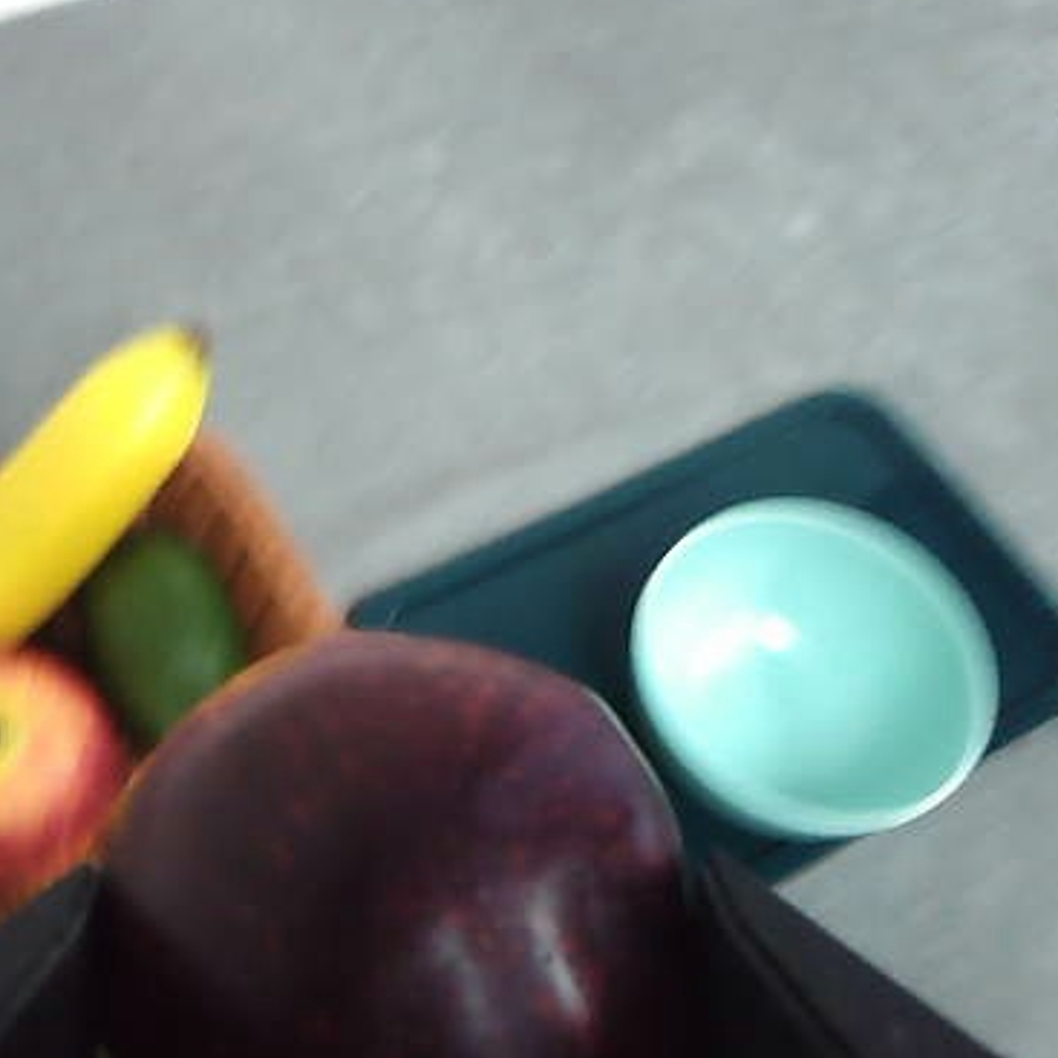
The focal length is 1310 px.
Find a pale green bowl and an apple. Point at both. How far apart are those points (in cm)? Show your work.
Pale green bowl: at (811, 661), depth ≈ 49.6 cm
Apple: at (4, 762), depth ≈ 37.3 cm
Offset in the image plane ≈ 26.8 cm
Depth offset = 49.6 − 37.3 = 12.3 cm
Total distance = √(offset in the image plane² + depth offset²) = √(26.8² + 12.3²) = 29.5 cm
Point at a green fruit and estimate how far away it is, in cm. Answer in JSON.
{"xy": [165, 641], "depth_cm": 41.0}
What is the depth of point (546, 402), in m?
0.552
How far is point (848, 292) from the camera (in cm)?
60.0
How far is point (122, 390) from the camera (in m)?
0.396
